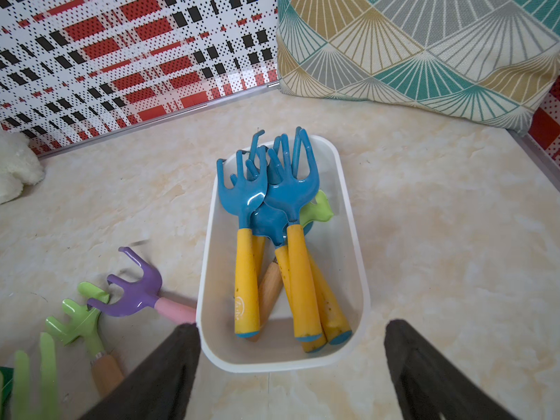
Query: Would a coin placed midway between the pale wooden handle at pixel (109,377) and the yellow handle at pixel (246,301) be on the left of the yellow handle at pixel (246,301) in the photo?
Result: Yes
Query: If a scanner moves across this frame left to right, which of the pale wooden handle at pixel (109,377) or the yellow handle at pixel (246,301) gets scanned earlier?
Result: The pale wooden handle
Query: Scrolling through this picture from its upper end, which of the pale wooden handle at pixel (109,377) or the yellow handle at pixel (246,301) do you come across first?
Result: The yellow handle
